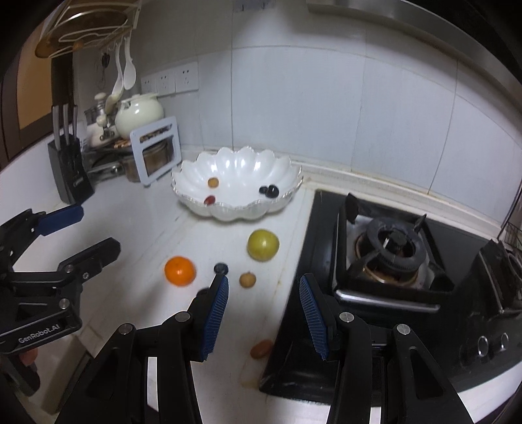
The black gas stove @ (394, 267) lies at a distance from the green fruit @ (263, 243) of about 0.200 m.
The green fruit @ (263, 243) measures 0.046 m across.
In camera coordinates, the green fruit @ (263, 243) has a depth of 0.287 m.
